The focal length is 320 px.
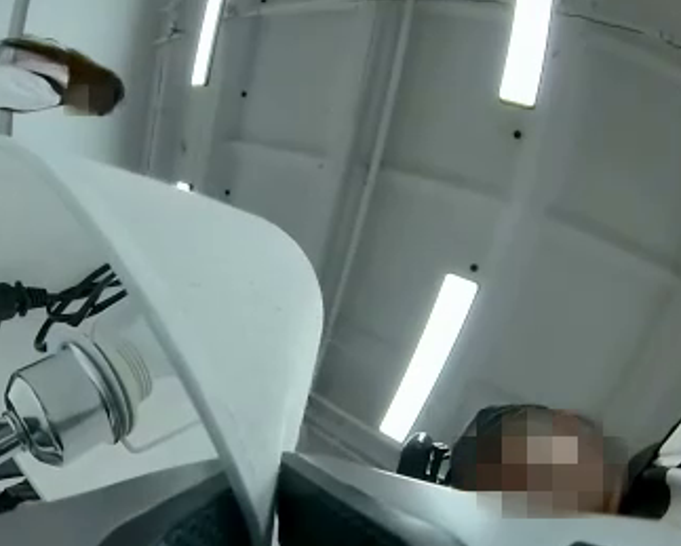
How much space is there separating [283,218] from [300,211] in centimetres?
20.5

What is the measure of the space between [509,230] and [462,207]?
15.47 inches

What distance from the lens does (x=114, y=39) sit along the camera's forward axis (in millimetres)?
2590

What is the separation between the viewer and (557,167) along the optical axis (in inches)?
85.90

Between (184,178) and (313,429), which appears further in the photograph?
(184,178)

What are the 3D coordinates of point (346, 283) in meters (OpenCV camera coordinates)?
(0.062, 0.098, 3.010)

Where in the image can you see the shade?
[203,319]

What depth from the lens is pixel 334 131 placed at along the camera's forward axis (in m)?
2.70

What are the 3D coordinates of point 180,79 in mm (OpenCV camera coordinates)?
(-1791, -2370, 3176)

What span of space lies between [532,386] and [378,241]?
5.800 ft

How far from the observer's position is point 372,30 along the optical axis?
7.865ft

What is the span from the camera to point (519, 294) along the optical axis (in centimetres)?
241.2

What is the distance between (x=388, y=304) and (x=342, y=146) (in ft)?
4.67

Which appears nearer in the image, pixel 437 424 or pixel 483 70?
pixel 483 70

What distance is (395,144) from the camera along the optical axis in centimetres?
266.1

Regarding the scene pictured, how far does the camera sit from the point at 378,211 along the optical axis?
9.194 ft

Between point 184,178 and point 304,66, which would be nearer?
point 304,66

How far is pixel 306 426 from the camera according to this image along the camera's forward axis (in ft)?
9.67
